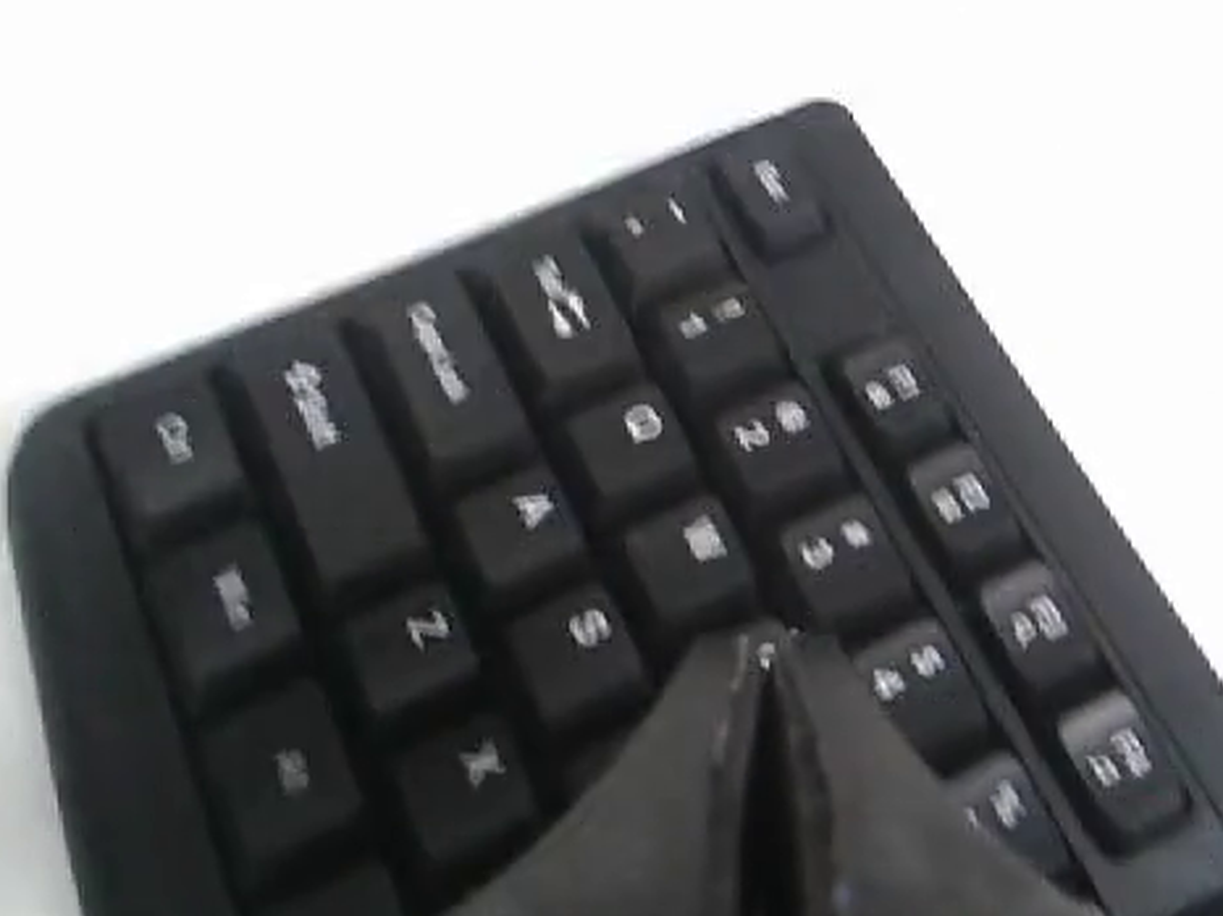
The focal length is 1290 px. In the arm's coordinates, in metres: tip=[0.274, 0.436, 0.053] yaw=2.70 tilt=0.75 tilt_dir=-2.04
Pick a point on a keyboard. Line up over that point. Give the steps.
Keyboard: pixel (371, 562)
Spot straight below the gripper: (733, 853)
Gap right in the image ≈ -0.050 m
Gap up in the image ≈ 0.035 m
Image right, in the arm's axes = (cos(yaw), sin(yaw)) = (cos(2.70), sin(2.70)) = (-0.904, 0.427)
Image up, in the arm's axes = (-sin(yaw), cos(yaw)) = (-0.427, -0.904)
Move = gap right × image right + gap up × image up = -0.050 × (-0.904, 0.427) + 0.035 × (-0.427, -0.904) = (0.030, -0.053) m
Target = tip + move = (0.274, 0.436) + (0.030, -0.053) = (0.304, 0.383) m
Length of the move = √(0.030² + (-0.053)²) = 0.061 m
Lined up already (within 0.02 m)? 0.061 ≥ 0.02, so no
